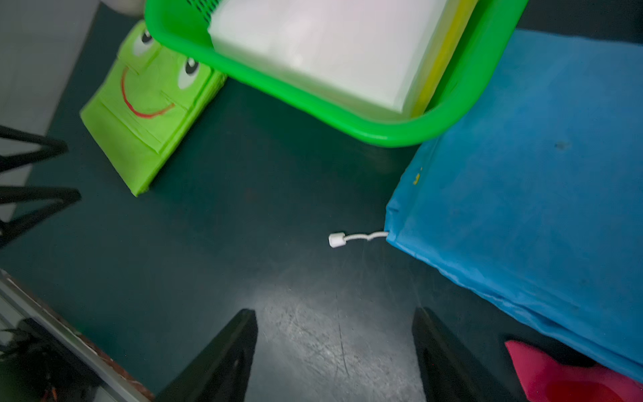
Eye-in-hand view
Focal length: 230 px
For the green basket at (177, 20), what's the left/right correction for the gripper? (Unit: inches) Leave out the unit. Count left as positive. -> 6.9
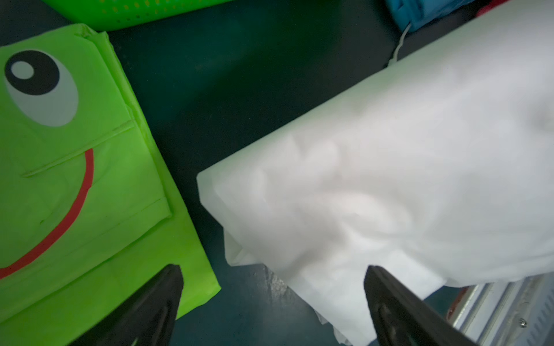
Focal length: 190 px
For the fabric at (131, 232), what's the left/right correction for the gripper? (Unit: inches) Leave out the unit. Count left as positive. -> 4.0
